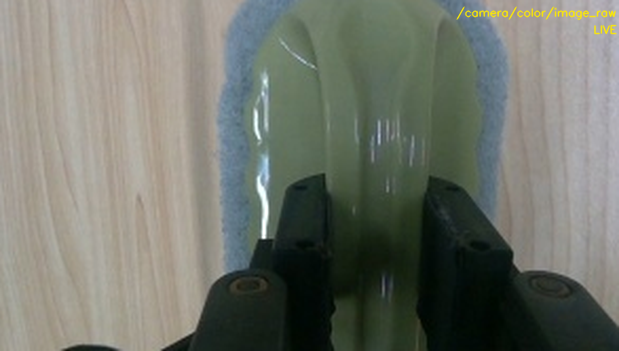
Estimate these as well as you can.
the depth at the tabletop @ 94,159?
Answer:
24.5 centimeters from the camera.
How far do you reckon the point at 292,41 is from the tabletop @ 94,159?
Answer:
Around 18.0 centimeters.
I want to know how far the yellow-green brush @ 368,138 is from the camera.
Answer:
About 9.4 centimeters.
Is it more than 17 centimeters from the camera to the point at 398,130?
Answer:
no
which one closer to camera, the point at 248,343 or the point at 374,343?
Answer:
The point at 248,343 is the nearer one.
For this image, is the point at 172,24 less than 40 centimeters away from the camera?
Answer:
yes
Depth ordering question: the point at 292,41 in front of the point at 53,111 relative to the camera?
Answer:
yes
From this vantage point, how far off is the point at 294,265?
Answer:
About 7.7 centimeters from the camera.
